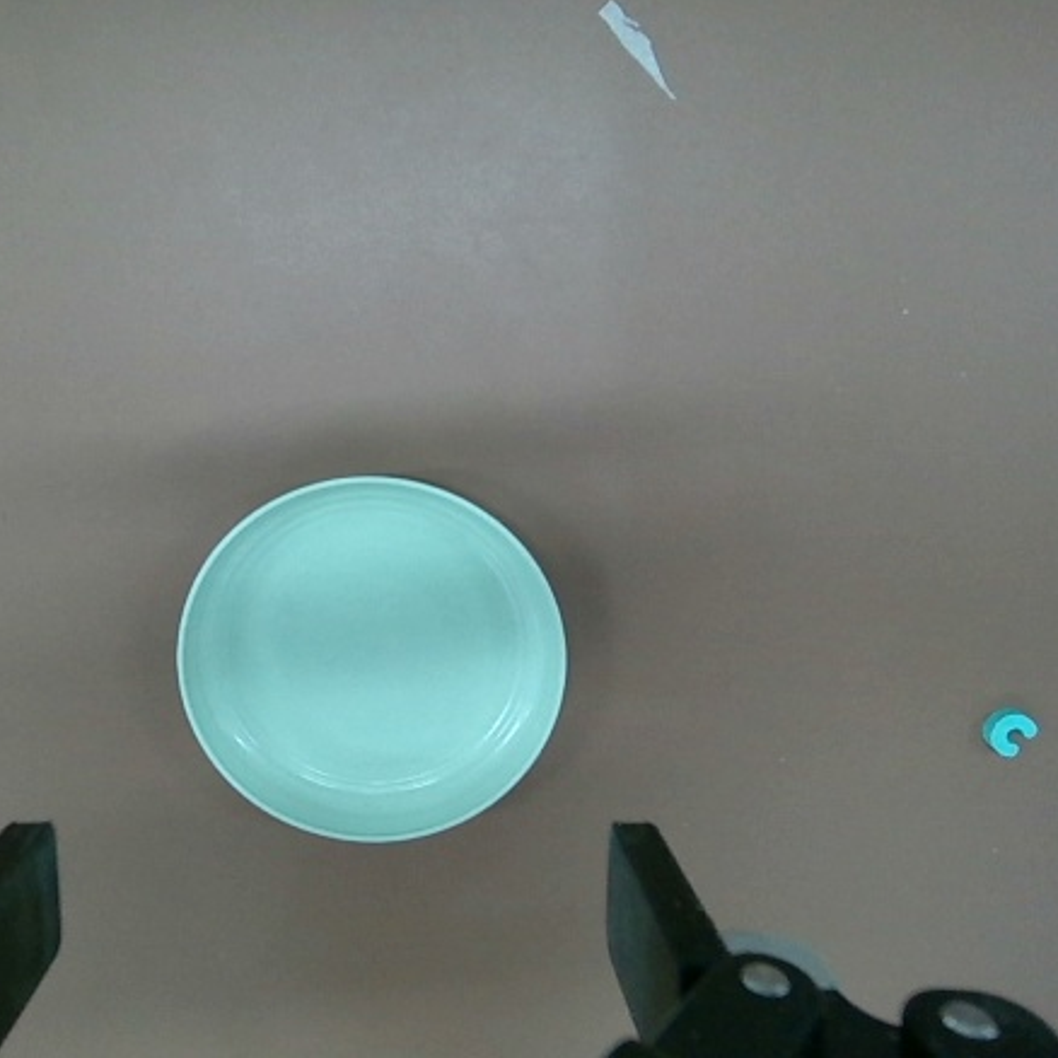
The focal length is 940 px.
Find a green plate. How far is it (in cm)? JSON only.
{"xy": [373, 636], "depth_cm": 49.2}
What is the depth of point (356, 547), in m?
0.482
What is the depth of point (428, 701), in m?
0.497
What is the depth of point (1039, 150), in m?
0.445
